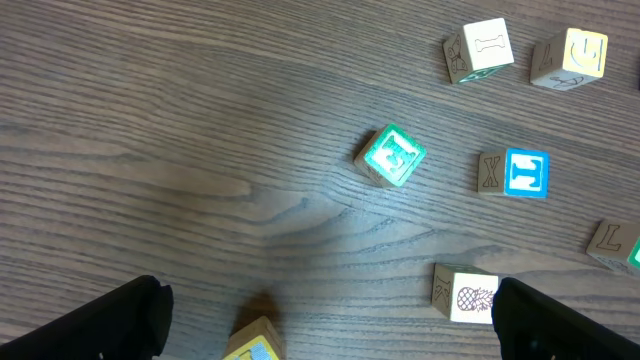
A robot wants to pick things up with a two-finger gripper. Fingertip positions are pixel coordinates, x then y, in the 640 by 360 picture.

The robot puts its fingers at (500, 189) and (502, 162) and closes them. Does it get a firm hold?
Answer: No

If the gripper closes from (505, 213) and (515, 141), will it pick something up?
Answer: Yes

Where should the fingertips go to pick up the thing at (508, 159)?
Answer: [[500, 144], [502, 207]]

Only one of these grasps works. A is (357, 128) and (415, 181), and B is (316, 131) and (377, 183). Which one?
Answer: A

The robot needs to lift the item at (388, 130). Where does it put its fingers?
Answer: [[353, 134], [412, 183]]

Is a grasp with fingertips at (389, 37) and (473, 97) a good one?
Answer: No

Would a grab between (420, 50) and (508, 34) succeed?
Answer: Yes

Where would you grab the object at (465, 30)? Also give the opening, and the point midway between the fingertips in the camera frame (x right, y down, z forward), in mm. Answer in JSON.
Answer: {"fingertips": [[422, 84], [507, 27]], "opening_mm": 81, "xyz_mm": [105, -91, 234]}

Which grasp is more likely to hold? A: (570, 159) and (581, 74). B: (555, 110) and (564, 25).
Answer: B

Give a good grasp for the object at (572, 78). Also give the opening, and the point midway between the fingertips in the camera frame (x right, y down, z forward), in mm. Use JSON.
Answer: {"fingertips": [[548, 110], [559, 23]], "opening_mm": 68, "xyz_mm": [174, -86, 241]}

